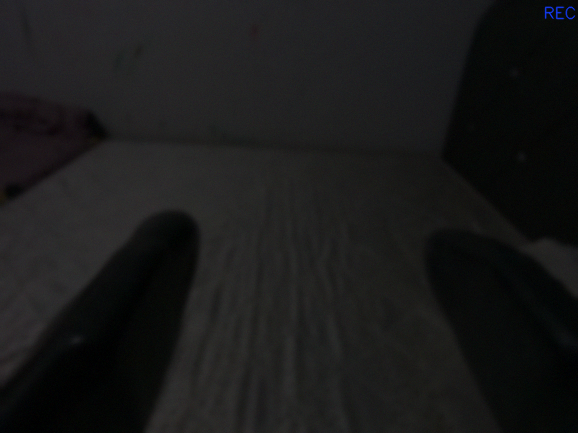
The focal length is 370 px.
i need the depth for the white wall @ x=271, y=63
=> 123.7 centimetres.
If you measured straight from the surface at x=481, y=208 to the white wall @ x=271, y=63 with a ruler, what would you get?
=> 80.6 centimetres.
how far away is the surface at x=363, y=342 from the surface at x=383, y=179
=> 67.0 centimetres.
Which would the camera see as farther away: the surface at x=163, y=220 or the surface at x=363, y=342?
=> The surface at x=363, y=342.
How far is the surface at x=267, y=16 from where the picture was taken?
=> 117.2 centimetres.
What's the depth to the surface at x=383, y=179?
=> 116.2 centimetres.
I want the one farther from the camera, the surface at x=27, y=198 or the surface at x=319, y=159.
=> The surface at x=319, y=159.
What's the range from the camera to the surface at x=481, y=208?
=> 102.0 centimetres.
